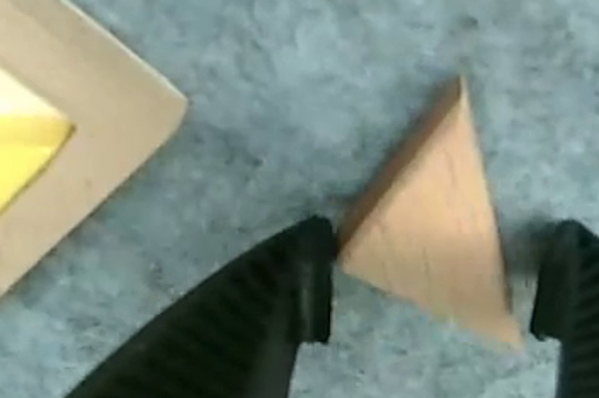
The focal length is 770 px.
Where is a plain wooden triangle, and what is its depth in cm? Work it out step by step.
Position in the image: (436, 220)
Endpoints: (338, 246), (494, 210)
Apparent size = √((494 − 338)² + (246 − 210)²) = 160 px
True size ≈ 2.4 cm
Depth = focal length × true size / apparent size = 770 × 2.4 / 160 = 11.6 cm
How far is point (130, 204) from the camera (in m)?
0.123
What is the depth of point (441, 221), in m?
0.109
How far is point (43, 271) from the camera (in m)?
0.132
